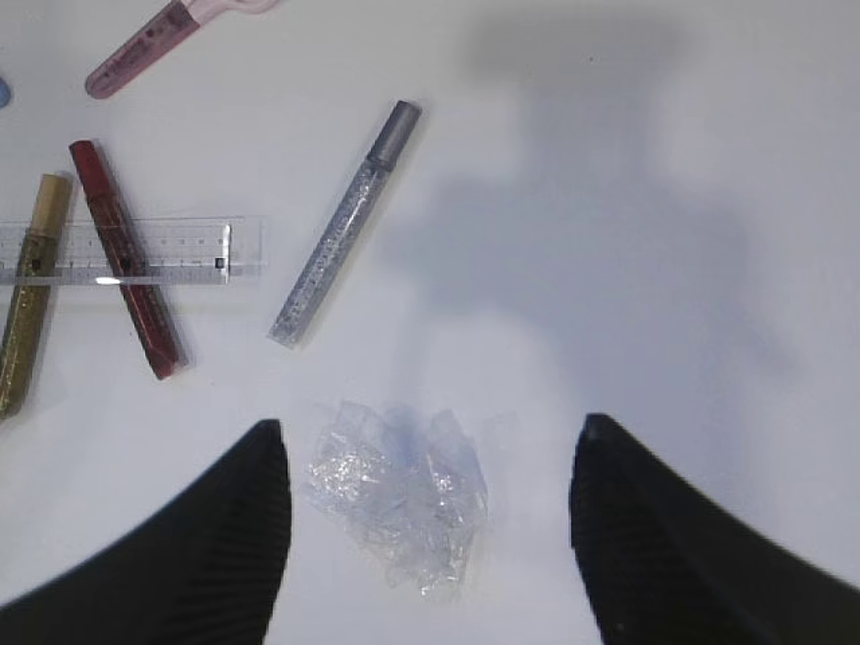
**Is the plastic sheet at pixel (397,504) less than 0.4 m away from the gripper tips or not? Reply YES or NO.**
YES

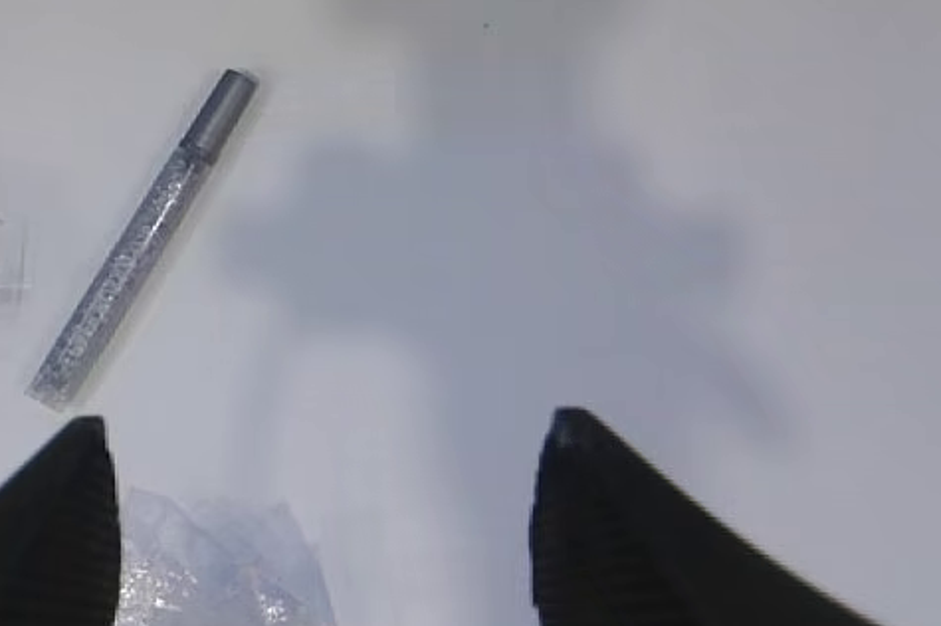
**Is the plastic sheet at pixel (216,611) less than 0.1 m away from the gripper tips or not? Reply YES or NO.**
NO

